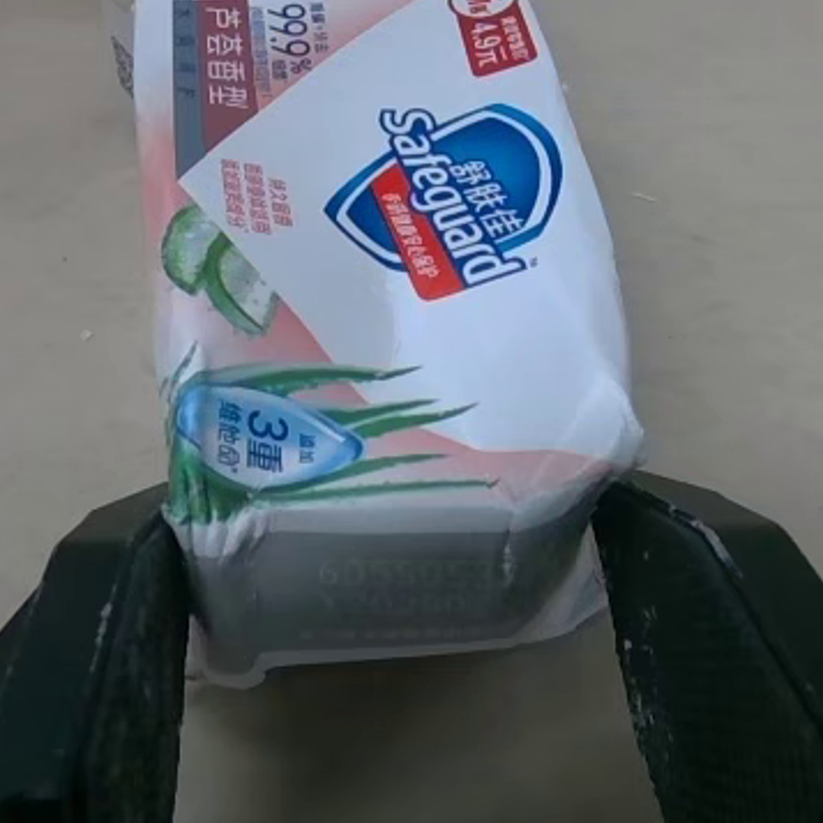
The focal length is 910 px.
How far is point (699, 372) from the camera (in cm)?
12.6
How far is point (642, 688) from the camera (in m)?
0.09
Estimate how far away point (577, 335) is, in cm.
9.8
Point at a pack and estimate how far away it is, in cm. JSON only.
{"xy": [393, 330], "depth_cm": 10.0}
